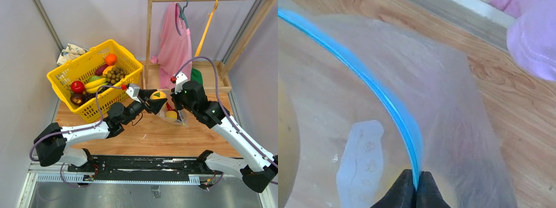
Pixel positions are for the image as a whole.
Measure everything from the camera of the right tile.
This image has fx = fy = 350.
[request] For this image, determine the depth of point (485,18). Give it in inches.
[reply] 15.0
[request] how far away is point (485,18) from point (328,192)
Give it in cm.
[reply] 25.7
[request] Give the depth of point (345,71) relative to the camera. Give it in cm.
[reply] 41.3
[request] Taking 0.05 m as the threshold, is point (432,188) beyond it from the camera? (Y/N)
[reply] Y
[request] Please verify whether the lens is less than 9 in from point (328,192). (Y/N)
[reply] N
